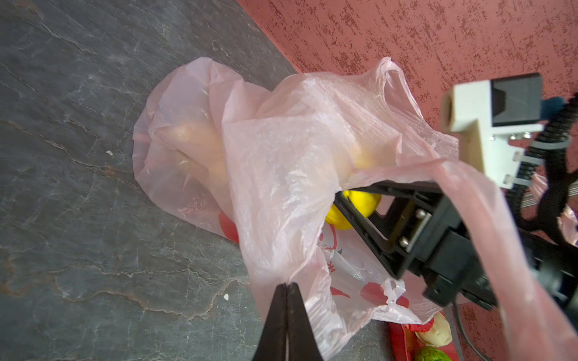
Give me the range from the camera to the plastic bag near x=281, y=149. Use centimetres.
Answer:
about 10.6 centimetres
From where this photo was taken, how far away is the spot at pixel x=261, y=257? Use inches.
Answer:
about 3.8 inches
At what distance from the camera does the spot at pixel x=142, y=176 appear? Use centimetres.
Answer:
about 21.3 centimetres
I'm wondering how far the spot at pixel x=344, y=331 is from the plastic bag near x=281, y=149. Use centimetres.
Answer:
about 10.0 centimetres
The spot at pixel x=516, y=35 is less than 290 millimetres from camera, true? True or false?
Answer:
false
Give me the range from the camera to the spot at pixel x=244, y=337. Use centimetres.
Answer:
about 22.7 centimetres
